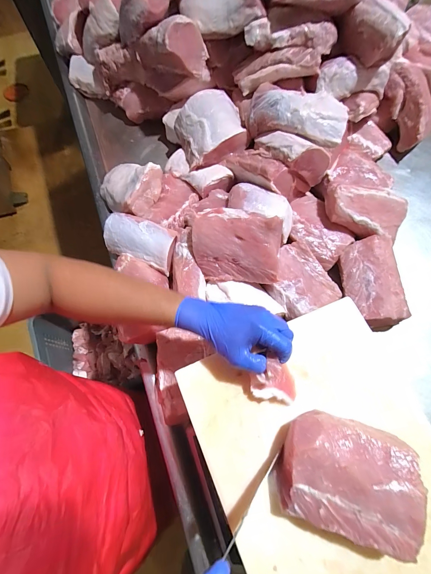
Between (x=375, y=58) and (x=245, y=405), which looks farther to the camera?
(x=375, y=58)

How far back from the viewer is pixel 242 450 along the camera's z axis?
0.351m

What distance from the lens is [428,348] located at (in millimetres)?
526

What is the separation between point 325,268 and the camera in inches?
21.41

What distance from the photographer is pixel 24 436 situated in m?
0.210

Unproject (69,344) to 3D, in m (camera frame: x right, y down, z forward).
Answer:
(-0.575, 0.229, 1.043)

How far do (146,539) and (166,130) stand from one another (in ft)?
2.860

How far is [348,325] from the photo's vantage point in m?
0.424

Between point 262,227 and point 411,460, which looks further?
point 262,227

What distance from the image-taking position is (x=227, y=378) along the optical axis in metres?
0.384

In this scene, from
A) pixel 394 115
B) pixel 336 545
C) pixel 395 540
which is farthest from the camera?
pixel 394 115

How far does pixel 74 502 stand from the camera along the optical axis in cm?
24.3

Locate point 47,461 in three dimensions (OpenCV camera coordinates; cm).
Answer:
(-14.4, 15.0, 22.3)

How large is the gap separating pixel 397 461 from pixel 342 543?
0.126 meters

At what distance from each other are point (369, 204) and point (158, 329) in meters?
0.482

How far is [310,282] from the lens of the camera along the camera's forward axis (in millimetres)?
520

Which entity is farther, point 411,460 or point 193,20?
point 193,20

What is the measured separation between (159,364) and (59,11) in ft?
3.734

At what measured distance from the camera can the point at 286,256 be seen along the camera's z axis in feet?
1.784

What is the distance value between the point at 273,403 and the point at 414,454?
16.8 centimetres

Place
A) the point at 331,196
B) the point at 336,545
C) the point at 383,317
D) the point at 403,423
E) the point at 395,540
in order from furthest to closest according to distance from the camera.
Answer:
the point at 331,196, the point at 383,317, the point at 403,423, the point at 336,545, the point at 395,540

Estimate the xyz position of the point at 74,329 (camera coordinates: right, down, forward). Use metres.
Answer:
(-0.574, 0.174, 1.076)

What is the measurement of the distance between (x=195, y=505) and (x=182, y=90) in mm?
849
